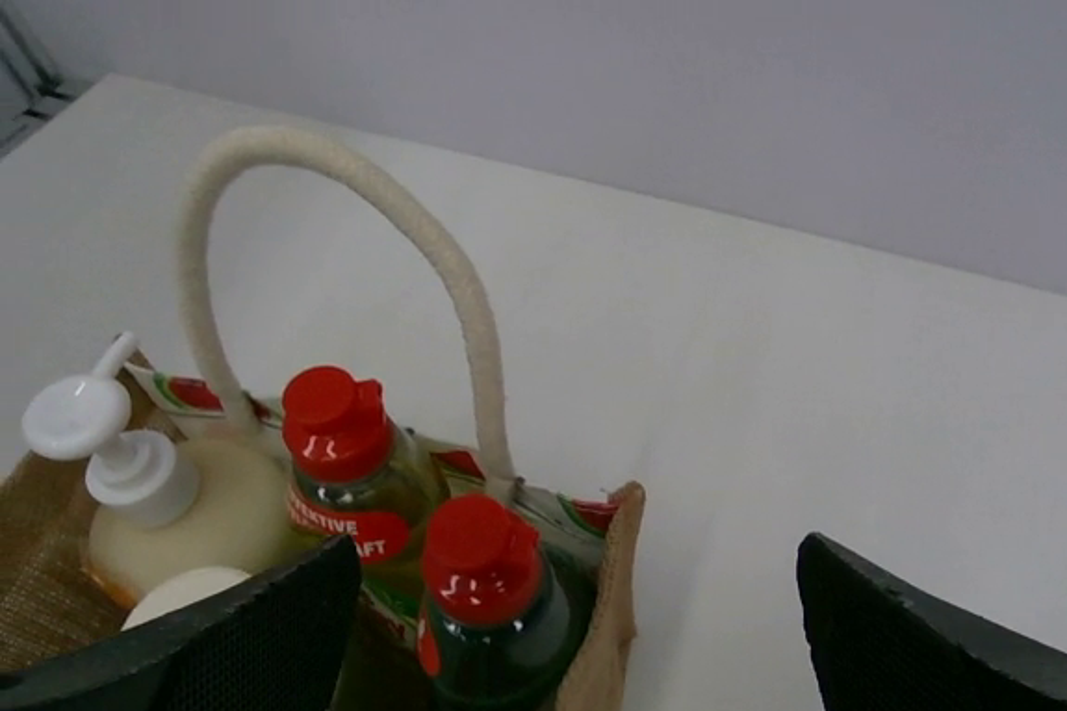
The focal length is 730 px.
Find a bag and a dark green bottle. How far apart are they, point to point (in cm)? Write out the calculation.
Bag: pixel (56, 613), depth ~ 27.3 cm
Dark green bottle: pixel (505, 617), depth ~ 19.1 cm
Gap in the image plane ~ 18.2 cm
Depth gap = 27.3 - 19.1 = 8.2 cm
Total distance = sqrt(gap in the image plane**2 + depth gap**2) = sqrt(18.2**2 + 8.2**2) = 20.0 cm
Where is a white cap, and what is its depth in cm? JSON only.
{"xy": [138, 474], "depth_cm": 24.4}
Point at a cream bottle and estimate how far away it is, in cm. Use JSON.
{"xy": [199, 502], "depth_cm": 27.0}
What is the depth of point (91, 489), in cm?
24.6
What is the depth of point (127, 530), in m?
0.264
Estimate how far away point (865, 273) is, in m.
0.514
